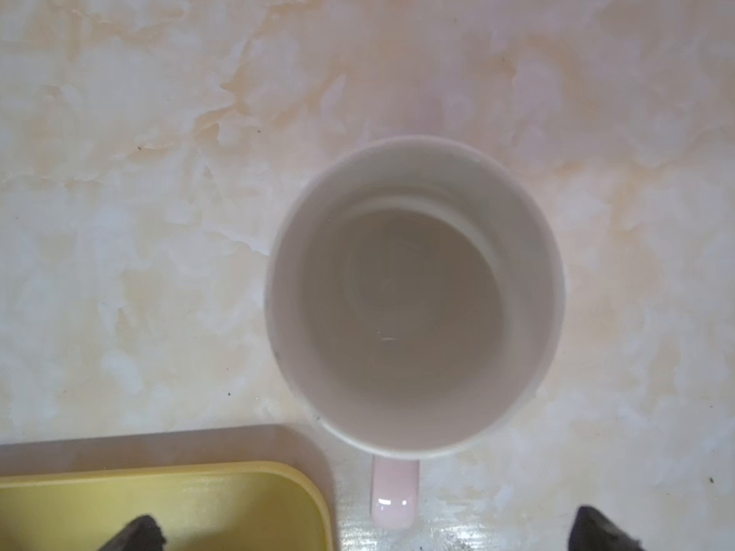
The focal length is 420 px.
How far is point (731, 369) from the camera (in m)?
0.213
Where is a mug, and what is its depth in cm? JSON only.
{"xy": [415, 289], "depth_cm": 21.1}
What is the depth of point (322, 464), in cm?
22.1
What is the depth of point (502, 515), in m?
0.222
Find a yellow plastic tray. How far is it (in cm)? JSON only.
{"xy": [245, 509], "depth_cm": 21.9}
